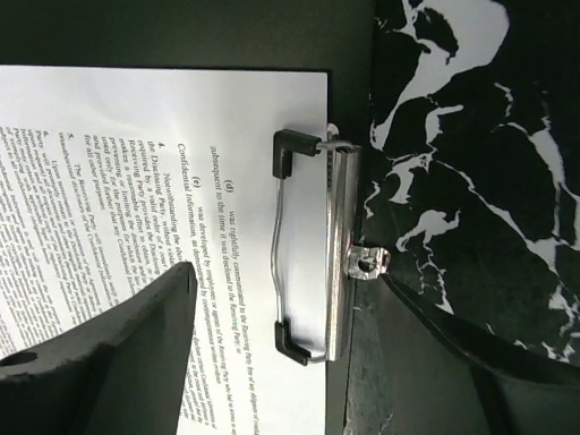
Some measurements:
**Question:** Any idea how far the folder located at (146, 6) is from the clip located at (340, 246)? No need to be exact. Tell me briefly.
**Answer:** Straight line: 10 cm.

**Question:** Give me the range from the camera to the folder located at (146, 6). No need to be exact. Tell me briefly.
**Answer:** The folder located at (146, 6) sits about 14 cm away.

**Question:** please estimate depth for pixel (487, 305)
No need to be exact. Tell me briefly.
**Answer:** It's about 15 cm away.

**Question:** What depth would a depth sensor at the camera report for the clip located at (340, 246)? No need to be exact. Tell me briefly.
**Answer:** The clip located at (340, 246) sits about 16 cm away.

**Question:** Please report the distance between the lens and pixel (56, 332). No need to be exact. Tell me briefly.
**Answer:** Around 25 cm.

**Question:** Estimate the distance from the camera to pixel (24, 112). No need to be exact. Tell me briefly.
**Answer:** Maybe 18 cm.

**Question:** Depth estimate for pixel (113, 71), please. No need to be exact. Tell me briefly.
**Answer:** 16 cm or so.

**Question:** what is distance of pixel (248, 57) to the camera
No need to be exact. Tell me briefly.
**Answer:** It's about 14 cm away.

